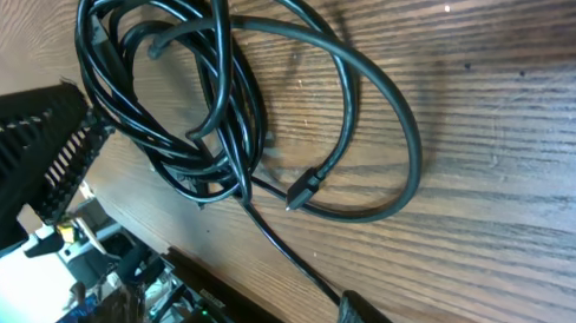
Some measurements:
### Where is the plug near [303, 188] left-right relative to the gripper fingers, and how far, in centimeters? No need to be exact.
It comes to 3 centimeters to the right.

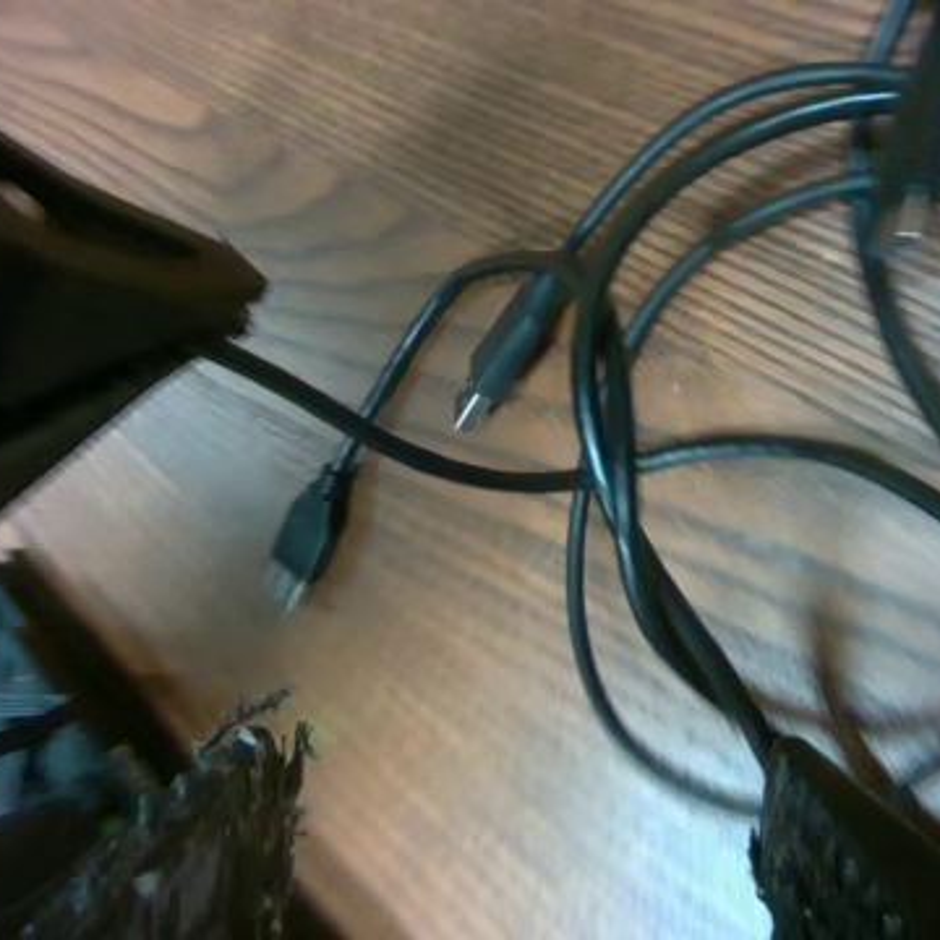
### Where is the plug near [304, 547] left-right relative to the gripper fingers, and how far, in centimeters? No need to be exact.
It comes to 7 centimeters to the left.

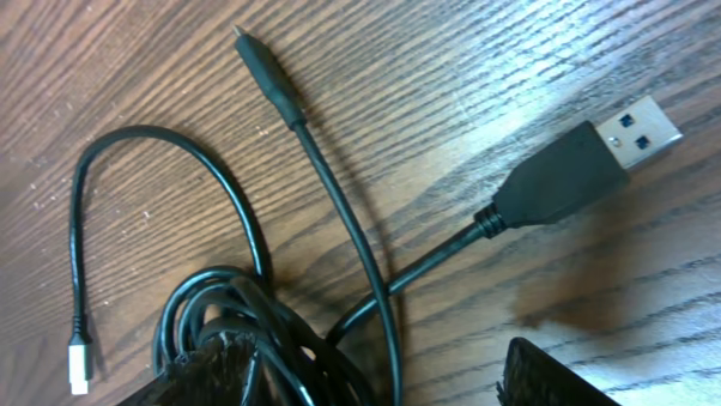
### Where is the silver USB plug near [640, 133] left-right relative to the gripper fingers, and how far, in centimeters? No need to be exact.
It comes to 6 centimeters to the right.

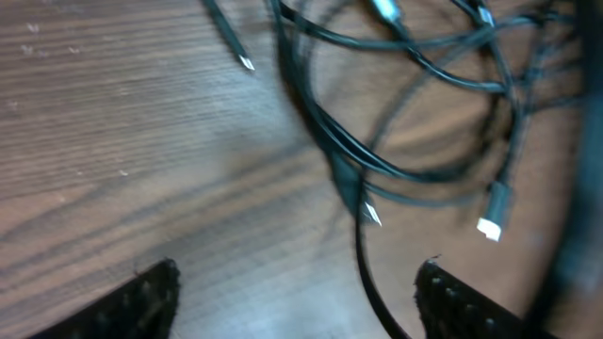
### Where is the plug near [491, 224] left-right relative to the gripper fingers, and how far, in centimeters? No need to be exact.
It comes to 12 centimeters to the right.

